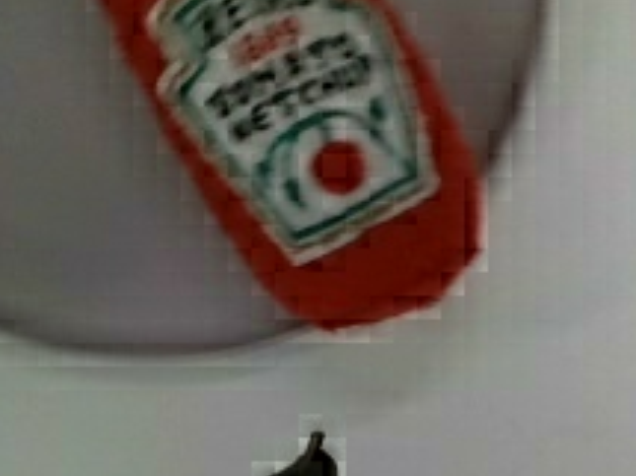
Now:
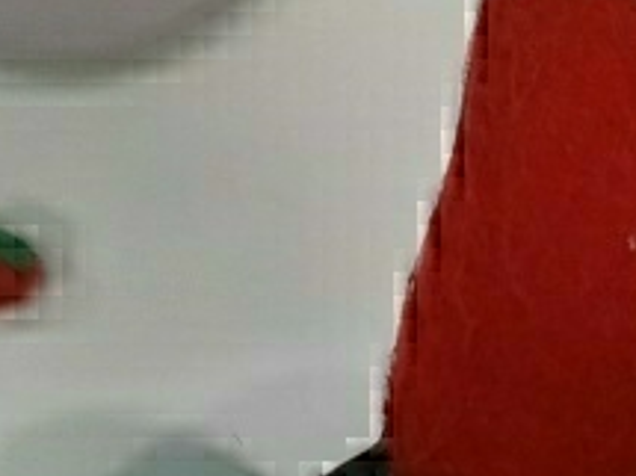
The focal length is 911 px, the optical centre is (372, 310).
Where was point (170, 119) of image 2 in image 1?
out of view
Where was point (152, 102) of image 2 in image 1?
out of view
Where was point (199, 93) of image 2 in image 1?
out of view
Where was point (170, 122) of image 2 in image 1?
out of view
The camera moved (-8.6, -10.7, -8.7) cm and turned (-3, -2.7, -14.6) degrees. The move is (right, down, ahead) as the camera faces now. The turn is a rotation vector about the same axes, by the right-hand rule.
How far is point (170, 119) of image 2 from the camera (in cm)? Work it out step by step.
Match in image 1: out of view, so can't triangulate
Depth by eye ≈ 36.2 cm
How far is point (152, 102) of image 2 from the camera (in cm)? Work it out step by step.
Match in image 1: out of view, so can't triangulate
Depth by eye ≈ 36.3 cm
